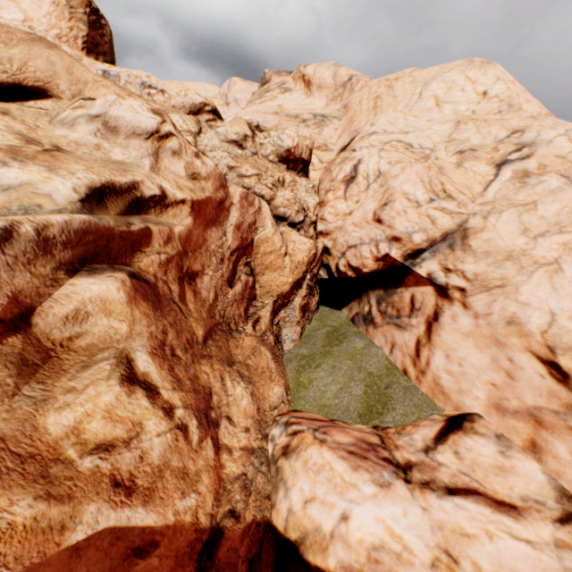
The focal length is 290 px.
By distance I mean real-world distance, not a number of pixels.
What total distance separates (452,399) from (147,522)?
9.83 m

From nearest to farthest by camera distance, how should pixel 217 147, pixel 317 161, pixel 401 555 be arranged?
pixel 401 555, pixel 217 147, pixel 317 161

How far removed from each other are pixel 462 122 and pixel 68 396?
1846 cm

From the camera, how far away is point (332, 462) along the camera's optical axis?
26.1 feet

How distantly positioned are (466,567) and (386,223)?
10.7 m

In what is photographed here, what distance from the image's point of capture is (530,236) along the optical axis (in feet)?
30.7

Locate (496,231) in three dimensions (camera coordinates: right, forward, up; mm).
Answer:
(7273, 9883, 1868)

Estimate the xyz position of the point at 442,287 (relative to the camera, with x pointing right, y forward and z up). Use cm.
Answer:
(586, 1069, -5)

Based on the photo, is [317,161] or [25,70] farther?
[317,161]

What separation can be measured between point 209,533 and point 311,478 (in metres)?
3.22

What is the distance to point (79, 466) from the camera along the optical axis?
3.61 metres

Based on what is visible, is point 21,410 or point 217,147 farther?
point 217,147

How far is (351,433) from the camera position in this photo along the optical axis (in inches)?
363

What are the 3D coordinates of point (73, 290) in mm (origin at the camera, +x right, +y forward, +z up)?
(-3256, 4387, -62)

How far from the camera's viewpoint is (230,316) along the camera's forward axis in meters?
10.4

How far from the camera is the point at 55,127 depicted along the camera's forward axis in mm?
6527

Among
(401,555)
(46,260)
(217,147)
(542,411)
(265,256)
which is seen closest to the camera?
(46,260)

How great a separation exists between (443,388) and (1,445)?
37.9 ft

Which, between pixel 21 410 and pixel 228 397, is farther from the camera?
pixel 228 397

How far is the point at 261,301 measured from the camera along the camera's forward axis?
12.7 m

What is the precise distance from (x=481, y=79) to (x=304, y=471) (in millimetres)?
21642

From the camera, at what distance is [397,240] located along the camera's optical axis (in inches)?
467

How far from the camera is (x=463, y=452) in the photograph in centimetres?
850
